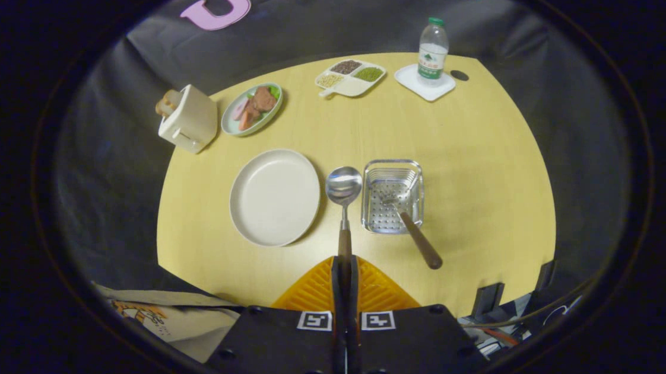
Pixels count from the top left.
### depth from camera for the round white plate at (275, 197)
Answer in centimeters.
37.2 centimeters

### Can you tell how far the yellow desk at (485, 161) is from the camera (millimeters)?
284 millimeters

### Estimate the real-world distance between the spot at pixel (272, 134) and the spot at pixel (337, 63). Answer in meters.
0.323 meters

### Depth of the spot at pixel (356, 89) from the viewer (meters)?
0.409 meters

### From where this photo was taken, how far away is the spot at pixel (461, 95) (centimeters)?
34.3 centimeters

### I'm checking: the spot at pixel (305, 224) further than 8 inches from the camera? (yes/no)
yes

